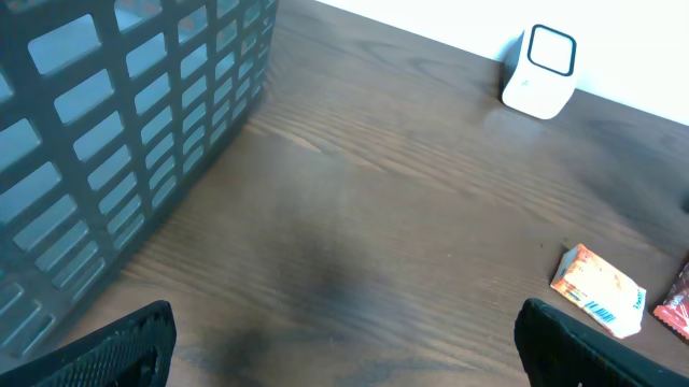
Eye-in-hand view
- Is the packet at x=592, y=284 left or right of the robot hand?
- Right
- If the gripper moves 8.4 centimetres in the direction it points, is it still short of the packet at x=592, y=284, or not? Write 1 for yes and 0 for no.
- 1
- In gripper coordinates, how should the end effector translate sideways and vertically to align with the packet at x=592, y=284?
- Right 23.7 centimetres / down 15.3 centimetres
